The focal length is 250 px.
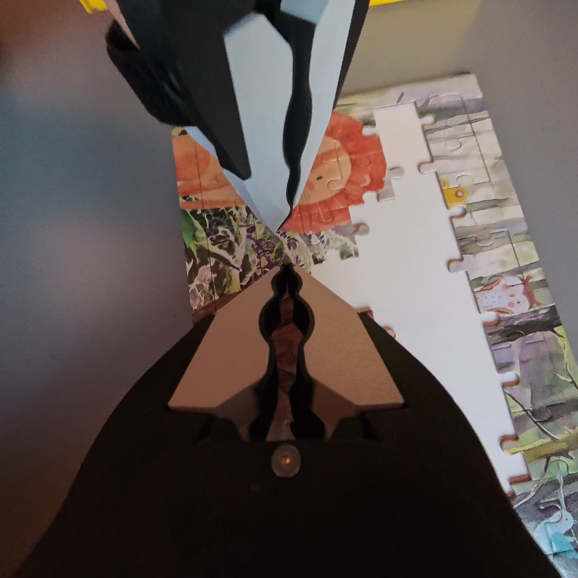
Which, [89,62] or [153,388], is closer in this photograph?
[153,388]

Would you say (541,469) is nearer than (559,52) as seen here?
Yes

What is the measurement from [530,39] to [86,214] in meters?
0.34

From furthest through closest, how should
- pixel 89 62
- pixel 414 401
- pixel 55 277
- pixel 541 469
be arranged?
pixel 89 62
pixel 55 277
pixel 541 469
pixel 414 401

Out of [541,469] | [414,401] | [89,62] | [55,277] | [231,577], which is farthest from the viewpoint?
[89,62]

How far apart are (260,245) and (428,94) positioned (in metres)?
0.16

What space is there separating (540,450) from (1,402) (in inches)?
12.32

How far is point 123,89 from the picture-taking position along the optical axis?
0.601 ft

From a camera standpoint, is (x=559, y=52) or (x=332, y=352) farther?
(x=559, y=52)

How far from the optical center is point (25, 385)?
15.2 centimetres

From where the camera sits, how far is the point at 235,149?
3.10 inches

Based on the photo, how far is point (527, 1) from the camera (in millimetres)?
180

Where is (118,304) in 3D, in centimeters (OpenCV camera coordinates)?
(-10.9, 1.0, 15.7)

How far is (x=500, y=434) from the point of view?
5.34 inches

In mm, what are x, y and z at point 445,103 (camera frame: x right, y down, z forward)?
(109, -128, 170)

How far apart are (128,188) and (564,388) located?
0.30 meters

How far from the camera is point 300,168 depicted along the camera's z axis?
117 millimetres

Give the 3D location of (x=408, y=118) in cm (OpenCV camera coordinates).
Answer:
(8.3, -11.7, 16.9)

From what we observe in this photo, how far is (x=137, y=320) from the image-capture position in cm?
15.5

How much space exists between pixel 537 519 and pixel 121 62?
10.55 inches

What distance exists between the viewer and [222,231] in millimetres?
162

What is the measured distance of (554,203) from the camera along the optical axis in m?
0.15

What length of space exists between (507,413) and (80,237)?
284mm
